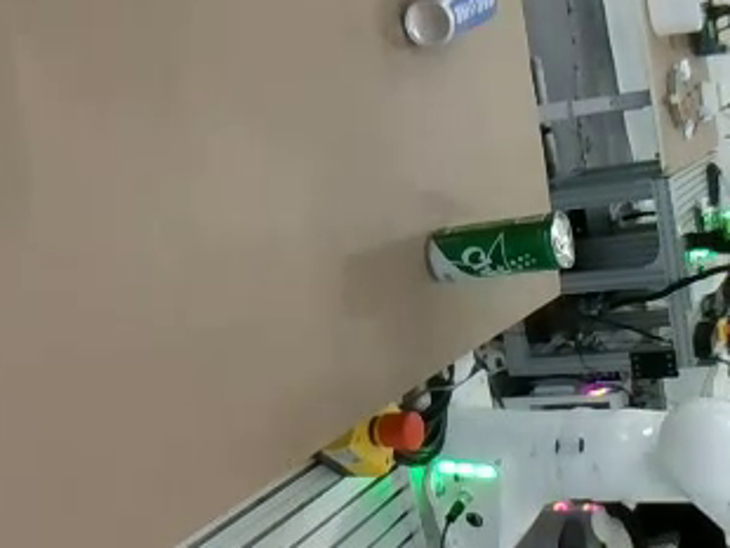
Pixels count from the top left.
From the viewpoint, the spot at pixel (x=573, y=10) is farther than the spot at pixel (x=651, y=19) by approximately 63 inches.
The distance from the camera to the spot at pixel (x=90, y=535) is 18 inches.
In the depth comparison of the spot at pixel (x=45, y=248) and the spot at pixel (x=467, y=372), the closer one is the spot at pixel (x=45, y=248).
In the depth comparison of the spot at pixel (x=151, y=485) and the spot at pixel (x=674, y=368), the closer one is the spot at pixel (x=151, y=485).
